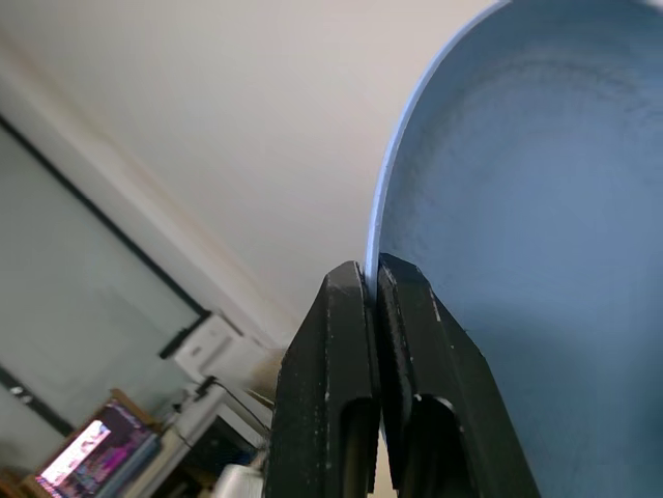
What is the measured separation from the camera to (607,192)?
0.143m

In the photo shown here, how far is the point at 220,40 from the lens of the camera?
2.686 ft

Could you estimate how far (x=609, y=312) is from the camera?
134 millimetres

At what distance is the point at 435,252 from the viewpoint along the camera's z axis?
0.118m

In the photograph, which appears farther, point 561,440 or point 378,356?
point 561,440

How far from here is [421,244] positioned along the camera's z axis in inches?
4.53

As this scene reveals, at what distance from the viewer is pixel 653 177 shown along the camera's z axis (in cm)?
14.9

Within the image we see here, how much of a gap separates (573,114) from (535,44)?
3.0cm

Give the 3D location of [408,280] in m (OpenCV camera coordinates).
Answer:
(0.016, 0.006, 0.078)

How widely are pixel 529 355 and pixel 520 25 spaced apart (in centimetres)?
9.9

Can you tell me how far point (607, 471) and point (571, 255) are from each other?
0.220ft

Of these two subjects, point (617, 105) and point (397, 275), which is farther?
point (617, 105)

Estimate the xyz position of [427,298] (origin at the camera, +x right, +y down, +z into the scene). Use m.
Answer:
(0.018, 0.009, 0.075)

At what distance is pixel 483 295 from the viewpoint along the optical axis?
0.124 meters

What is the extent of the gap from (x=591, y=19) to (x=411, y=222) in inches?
3.68

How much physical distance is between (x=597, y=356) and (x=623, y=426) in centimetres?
2.3

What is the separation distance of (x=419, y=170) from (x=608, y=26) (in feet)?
0.291

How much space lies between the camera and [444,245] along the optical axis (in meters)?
0.121

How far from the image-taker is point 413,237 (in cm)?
11.3

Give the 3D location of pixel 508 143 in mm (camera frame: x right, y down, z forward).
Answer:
(59, -34, 131)
